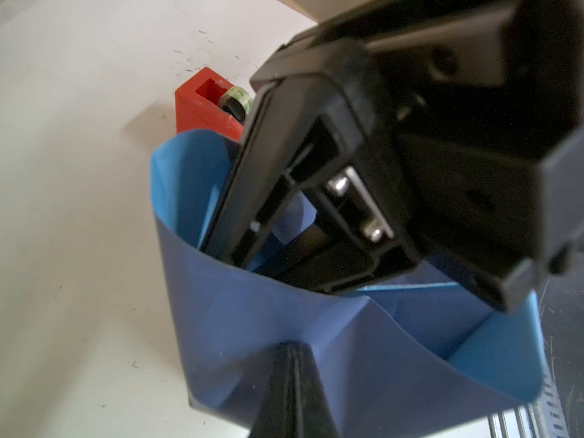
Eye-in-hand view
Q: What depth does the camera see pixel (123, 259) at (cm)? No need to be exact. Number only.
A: 23
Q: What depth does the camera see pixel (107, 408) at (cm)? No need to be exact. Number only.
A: 19
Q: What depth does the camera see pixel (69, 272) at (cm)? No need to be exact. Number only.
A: 21
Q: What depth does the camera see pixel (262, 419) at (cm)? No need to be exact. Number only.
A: 6
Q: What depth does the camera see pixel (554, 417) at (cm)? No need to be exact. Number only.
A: 32
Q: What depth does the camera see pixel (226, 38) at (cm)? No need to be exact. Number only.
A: 42
